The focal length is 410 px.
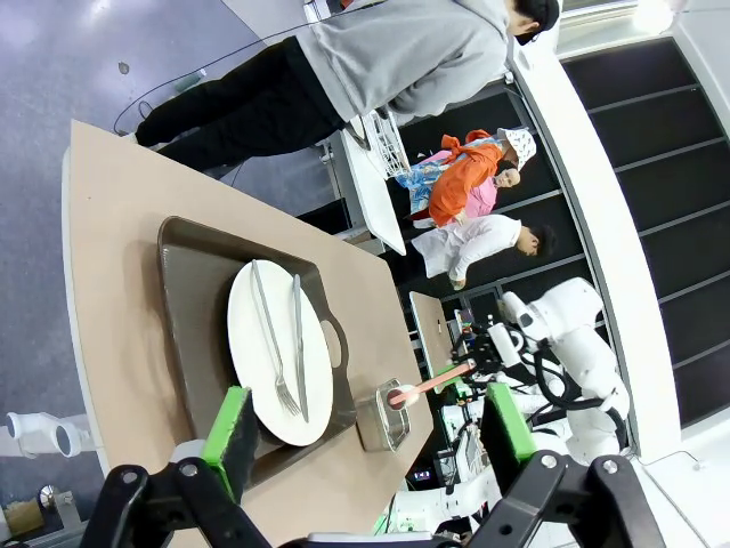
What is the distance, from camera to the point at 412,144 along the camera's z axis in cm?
501.7

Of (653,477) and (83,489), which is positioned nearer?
(83,489)

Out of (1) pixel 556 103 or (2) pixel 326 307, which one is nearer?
(2) pixel 326 307

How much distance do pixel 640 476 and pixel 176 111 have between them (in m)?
4.906

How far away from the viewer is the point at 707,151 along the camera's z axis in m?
3.641

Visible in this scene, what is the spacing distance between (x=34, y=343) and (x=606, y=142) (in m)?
5.273

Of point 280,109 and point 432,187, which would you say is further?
point 432,187

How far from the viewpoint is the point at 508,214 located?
4546 mm

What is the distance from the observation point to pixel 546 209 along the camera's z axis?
4395mm

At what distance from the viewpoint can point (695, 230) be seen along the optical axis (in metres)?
3.697

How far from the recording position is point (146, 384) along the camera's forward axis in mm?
328

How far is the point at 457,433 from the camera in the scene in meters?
2.202

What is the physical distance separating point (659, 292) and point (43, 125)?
5.258 m

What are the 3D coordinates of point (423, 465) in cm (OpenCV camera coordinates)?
(41.1, 126.9, 264.4)

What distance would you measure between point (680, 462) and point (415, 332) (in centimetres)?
364.4

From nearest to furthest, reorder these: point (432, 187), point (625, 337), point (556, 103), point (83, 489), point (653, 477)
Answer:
1. point (83, 489)
2. point (432, 187)
3. point (653, 477)
4. point (625, 337)
5. point (556, 103)

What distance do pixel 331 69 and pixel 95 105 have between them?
1.015 metres

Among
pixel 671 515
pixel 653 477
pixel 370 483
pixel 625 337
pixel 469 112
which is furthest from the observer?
pixel 469 112

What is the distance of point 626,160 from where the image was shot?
4019 mm

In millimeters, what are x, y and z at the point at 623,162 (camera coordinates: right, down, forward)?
(3018, -1373, 4035)

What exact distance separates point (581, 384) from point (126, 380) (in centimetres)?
72.8

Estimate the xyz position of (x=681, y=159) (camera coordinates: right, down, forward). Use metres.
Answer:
(3.805, -1.455, 3.777)

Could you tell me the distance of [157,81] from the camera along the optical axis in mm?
1710
